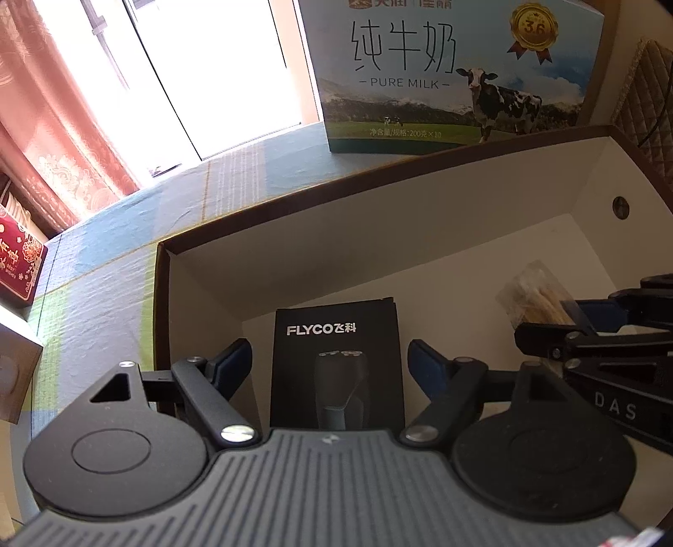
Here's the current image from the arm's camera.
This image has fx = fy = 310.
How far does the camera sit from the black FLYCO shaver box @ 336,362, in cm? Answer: Estimated at 17.9 cm.
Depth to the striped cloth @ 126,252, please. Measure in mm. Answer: Looks like 320 mm.
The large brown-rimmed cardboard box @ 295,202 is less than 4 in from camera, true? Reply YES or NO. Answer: NO
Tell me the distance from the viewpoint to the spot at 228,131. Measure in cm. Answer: Close to 138.5 cm.
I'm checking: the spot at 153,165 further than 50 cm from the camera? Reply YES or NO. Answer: YES
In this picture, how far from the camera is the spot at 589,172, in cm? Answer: Looks like 19.5 cm.
